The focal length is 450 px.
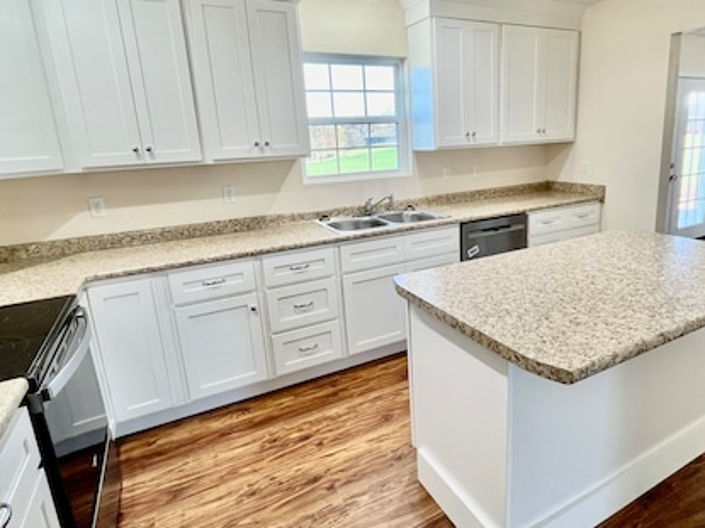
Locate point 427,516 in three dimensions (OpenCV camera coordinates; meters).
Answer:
(0.31, 1.01, 1.82)

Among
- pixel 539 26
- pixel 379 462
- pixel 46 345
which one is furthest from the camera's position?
pixel 539 26

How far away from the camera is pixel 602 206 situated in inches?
142

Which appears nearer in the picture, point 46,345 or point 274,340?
point 46,345

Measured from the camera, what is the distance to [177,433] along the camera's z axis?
2567mm

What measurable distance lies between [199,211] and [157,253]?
18.5 inches

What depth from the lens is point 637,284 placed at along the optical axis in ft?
4.90

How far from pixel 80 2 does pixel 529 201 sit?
10.5ft

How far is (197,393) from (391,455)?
1140 mm

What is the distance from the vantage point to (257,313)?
2.66m

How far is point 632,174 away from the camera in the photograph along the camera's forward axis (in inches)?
129

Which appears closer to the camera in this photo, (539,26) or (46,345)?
(46,345)

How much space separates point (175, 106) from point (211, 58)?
0.33 meters

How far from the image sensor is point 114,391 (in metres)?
2.45

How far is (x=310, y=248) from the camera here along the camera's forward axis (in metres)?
2.69

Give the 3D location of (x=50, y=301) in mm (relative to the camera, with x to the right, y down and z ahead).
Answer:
(-1166, 138, 1939)

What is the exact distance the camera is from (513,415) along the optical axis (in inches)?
53.5

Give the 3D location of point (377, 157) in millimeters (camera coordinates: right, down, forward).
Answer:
(224, -849, 3473)

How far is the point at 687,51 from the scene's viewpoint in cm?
444

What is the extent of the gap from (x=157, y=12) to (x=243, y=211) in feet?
3.95

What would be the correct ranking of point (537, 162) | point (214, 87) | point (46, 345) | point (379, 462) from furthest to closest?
point (537, 162), point (214, 87), point (379, 462), point (46, 345)

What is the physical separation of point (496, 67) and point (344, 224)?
1.71 m

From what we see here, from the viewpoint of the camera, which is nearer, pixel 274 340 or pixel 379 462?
pixel 379 462
